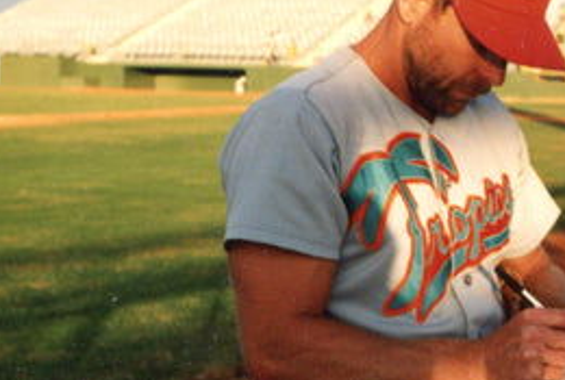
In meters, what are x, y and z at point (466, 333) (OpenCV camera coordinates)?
(0.34, 0.26, 1.82)

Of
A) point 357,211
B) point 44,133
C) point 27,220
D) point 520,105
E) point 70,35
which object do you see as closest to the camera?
point 357,211

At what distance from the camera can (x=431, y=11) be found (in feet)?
5.67

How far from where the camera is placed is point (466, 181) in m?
1.89

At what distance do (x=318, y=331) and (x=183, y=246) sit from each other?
311 inches

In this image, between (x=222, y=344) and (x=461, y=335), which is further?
(x=222, y=344)

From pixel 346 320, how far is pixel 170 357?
4686 mm

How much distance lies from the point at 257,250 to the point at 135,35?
49.9 m

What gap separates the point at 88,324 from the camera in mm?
6817

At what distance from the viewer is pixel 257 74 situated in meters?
40.3

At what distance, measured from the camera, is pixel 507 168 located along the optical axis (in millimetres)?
2024

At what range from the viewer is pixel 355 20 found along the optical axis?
46.9 m

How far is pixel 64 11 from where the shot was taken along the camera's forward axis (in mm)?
56855

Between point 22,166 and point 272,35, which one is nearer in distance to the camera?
point 22,166

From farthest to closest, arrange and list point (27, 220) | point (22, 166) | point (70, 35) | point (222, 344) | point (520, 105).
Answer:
point (70, 35)
point (520, 105)
point (22, 166)
point (27, 220)
point (222, 344)

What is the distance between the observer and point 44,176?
46.2 feet

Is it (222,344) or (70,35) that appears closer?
(222,344)

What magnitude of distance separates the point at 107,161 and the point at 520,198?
14.4 meters

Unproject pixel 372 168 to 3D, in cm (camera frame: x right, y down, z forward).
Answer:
(15, -4, 169)

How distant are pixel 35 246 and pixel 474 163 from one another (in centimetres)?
779

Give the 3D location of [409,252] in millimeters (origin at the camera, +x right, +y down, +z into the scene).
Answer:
(221, 109, 1720)

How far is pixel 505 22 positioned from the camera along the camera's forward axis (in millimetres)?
1702

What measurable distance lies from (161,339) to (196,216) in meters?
4.51
